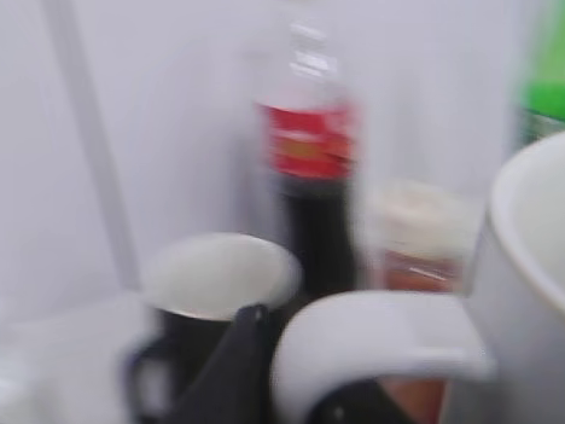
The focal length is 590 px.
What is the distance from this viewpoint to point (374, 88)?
499 millimetres

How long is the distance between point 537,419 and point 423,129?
1.567 ft

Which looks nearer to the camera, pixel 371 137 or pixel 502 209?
pixel 502 209

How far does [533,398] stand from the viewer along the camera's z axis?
8.1 cm

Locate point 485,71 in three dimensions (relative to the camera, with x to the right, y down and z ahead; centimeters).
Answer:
(18.6, -12.8, 54.6)

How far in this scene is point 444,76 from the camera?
527 millimetres

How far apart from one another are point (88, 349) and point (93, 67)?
195mm

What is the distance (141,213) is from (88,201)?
0.136ft

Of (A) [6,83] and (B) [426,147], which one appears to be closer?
(A) [6,83]

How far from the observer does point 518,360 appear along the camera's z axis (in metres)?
0.08

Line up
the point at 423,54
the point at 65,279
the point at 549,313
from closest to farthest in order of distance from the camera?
the point at 549,313 < the point at 65,279 < the point at 423,54

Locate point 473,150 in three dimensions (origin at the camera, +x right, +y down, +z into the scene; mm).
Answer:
(184, -59, 576)

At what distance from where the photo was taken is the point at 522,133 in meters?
0.34

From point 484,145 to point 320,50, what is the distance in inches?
10.74

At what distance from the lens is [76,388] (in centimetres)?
38.1

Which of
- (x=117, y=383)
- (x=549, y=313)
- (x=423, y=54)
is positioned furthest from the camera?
(x=423, y=54)

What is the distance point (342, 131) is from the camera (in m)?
0.37

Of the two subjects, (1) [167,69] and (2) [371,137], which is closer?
(1) [167,69]

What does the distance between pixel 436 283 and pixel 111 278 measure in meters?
0.30

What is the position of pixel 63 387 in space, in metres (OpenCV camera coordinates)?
(-0.140, 0.112, 0.383)

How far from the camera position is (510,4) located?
52.7cm

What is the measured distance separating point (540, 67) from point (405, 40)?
0.576 feet

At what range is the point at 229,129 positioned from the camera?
1.518 feet
